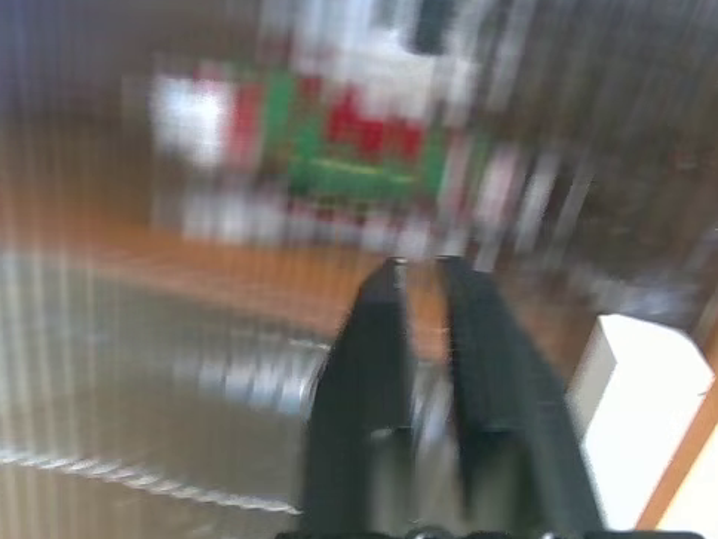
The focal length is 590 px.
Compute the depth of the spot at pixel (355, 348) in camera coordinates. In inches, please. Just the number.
3.4
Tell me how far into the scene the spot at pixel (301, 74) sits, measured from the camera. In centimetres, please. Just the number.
12.3
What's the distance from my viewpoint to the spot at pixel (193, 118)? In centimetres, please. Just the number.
13.0
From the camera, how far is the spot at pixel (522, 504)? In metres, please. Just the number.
0.066
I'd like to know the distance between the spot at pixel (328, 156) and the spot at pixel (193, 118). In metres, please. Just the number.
0.031
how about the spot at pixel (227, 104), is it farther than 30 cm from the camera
no
